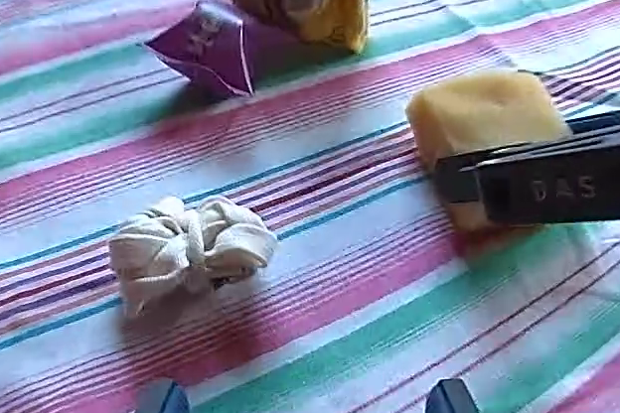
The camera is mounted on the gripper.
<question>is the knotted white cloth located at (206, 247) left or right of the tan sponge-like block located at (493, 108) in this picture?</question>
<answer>left</answer>
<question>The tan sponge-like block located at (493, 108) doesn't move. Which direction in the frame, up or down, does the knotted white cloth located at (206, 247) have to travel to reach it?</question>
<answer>up</answer>
